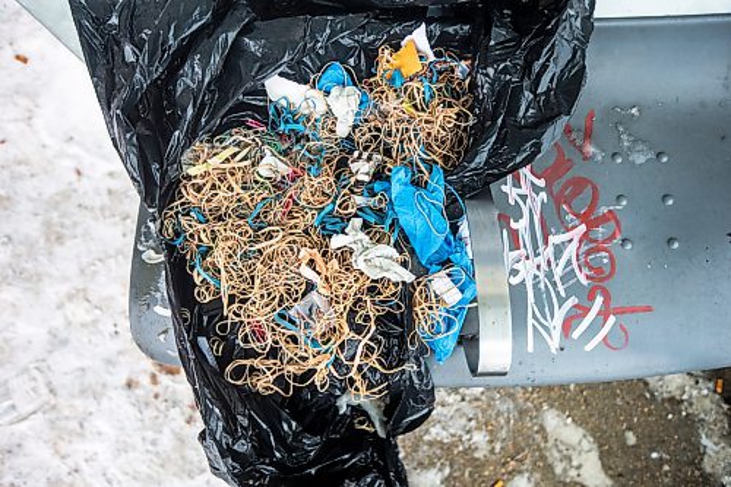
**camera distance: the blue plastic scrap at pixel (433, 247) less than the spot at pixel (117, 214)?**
yes

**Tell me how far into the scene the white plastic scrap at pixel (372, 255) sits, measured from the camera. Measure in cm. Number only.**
134.4

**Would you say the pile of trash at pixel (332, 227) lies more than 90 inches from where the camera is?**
no

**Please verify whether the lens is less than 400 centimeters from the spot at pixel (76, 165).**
yes

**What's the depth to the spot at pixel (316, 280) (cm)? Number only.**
138.0

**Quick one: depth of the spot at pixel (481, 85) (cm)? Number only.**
137.8

